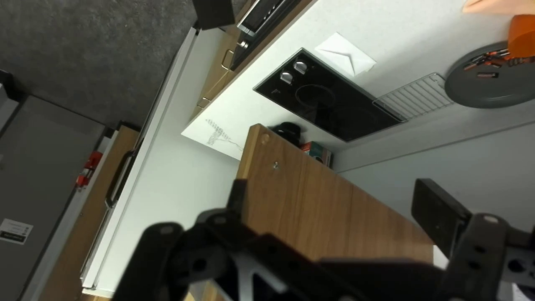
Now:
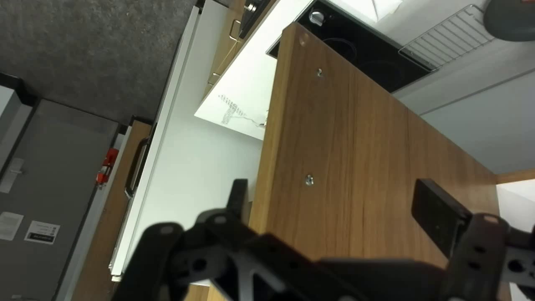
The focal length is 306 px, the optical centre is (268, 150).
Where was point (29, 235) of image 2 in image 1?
[0, 234]
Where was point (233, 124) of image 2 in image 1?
[218, 146]
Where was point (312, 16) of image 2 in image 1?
[296, 65]
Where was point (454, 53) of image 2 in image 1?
[421, 109]
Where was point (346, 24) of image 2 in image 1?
[327, 75]
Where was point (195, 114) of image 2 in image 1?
[182, 133]
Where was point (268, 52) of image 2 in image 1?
[255, 89]
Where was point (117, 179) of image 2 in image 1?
[98, 185]
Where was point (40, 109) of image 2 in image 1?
[27, 105]
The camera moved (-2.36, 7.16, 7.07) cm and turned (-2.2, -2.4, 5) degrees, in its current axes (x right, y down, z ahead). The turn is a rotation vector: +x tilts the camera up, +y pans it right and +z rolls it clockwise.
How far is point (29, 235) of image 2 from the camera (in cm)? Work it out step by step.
Match in image 1: (0, 234)
Lens distortion: small
Corrected for the turn = (0, 234) rotated by (2.2, 2.4, -5) degrees = (32, 240)
Disparity in y = 240 - 235 = 5 px, too small to triangulate
Estimated depth ~ 374.5 cm
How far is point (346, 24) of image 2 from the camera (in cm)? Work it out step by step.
Match in image 1: (327, 75)
Lens distortion: small
Corrected for the turn = (327, 75) rotated by (2.2, 2.4, -5) degrees = (334, 56)
Disparity in y = 56 - 24 = 32 px
Pixels from centre = 56 - 150 = -94 px
Depth = (focal length * move down - pixels from centre * move ahead) / disparity = (306 * 7.16 - (-94) * 7.07) / 32 = (2190.96 - (-664.58)) / 32 = 2855.54 / 32 = 89.2 cm
